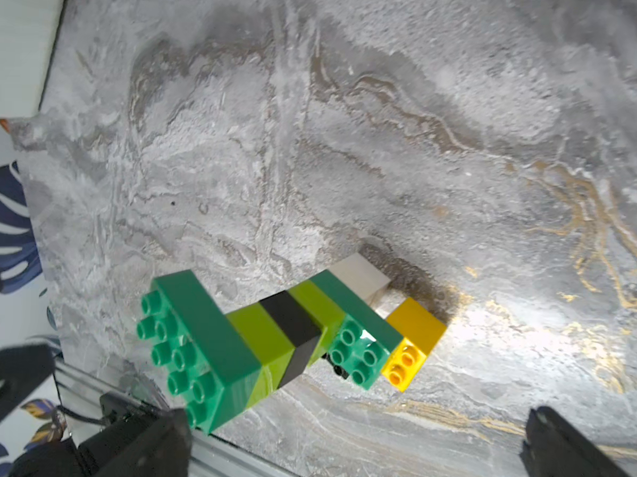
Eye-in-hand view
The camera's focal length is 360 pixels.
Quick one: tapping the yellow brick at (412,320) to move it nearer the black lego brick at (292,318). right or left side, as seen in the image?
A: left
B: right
B
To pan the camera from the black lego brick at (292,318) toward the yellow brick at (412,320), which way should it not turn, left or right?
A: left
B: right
A
